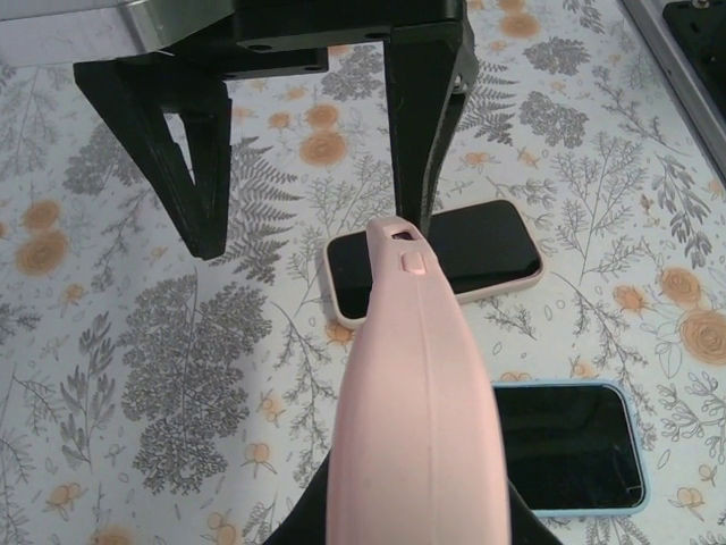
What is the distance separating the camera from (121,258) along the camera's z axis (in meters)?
0.40

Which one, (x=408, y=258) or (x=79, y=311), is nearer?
(x=408, y=258)

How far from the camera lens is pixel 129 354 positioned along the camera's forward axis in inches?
13.83

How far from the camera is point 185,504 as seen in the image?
29.7 cm

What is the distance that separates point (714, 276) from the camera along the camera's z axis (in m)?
0.33

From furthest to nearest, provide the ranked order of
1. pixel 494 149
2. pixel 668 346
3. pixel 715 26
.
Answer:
1. pixel 715 26
2. pixel 494 149
3. pixel 668 346

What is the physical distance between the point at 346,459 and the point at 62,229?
42.5cm

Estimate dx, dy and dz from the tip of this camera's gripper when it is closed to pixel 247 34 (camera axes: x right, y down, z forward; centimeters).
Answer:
(-4.4, -10.7, 5.7)

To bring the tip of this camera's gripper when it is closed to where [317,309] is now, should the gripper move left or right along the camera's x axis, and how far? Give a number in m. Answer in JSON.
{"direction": "left", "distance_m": 0.041}

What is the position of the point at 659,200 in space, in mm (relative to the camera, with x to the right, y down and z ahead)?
(234, -57, 368)

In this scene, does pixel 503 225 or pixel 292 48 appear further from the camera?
pixel 503 225

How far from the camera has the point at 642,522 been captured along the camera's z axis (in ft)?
0.86

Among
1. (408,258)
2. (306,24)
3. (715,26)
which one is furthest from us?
(715,26)

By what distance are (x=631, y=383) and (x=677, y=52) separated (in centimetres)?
34.3

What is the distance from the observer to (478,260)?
346mm

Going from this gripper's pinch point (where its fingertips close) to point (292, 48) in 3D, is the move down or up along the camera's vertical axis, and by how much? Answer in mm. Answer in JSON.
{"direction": "up", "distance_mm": 106}

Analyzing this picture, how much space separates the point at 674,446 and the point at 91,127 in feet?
1.77

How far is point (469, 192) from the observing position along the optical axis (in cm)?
39.2

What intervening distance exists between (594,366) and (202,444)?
0.26 m

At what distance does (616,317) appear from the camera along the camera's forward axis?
12.76 inches

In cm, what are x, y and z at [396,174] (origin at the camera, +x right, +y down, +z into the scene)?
(1.2, -3.3, 16.4)

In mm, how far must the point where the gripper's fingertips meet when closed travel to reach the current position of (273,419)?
239

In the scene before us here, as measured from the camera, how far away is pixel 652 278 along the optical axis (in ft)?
1.10

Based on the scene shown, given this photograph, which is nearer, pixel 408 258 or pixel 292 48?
pixel 408 258

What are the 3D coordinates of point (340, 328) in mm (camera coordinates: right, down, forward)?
(-14, 39, 344)

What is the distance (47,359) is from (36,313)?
4.1cm

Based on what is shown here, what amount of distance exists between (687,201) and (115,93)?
1.282 ft
